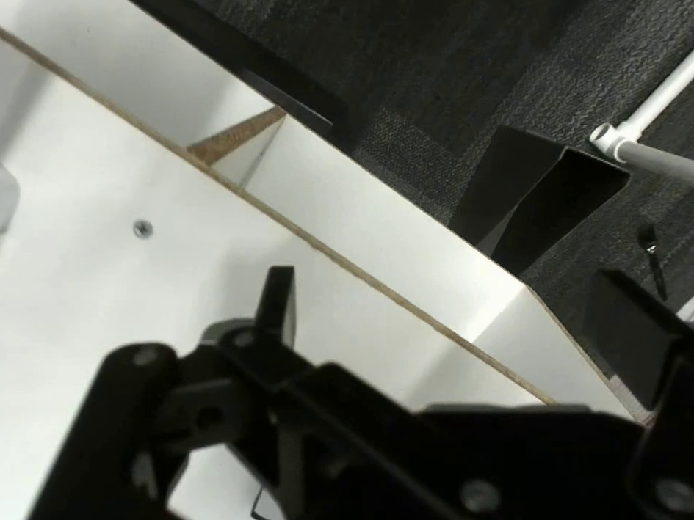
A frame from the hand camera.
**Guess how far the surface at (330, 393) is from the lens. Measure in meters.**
0.089 m

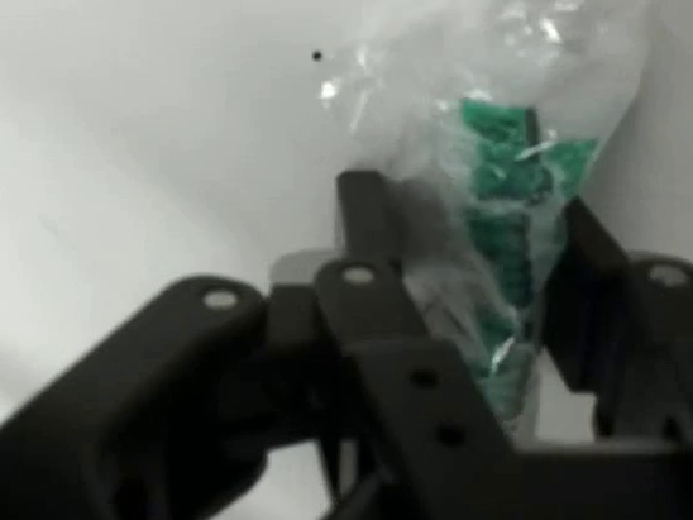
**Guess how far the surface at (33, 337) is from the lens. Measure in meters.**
0.175 m

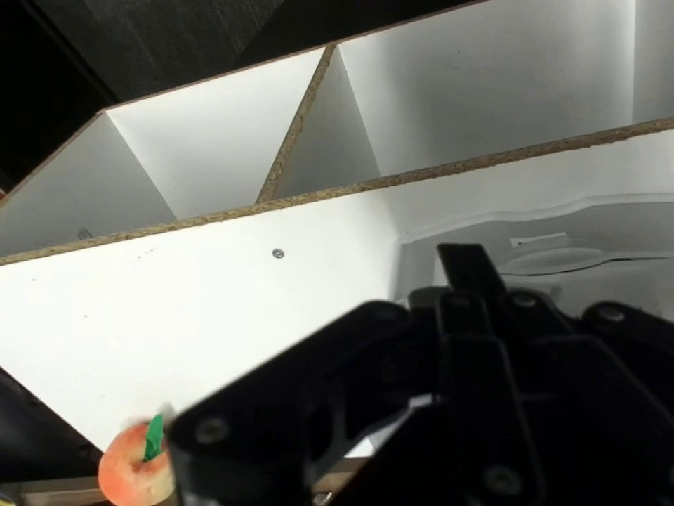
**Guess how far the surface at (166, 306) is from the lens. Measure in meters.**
0.391 m

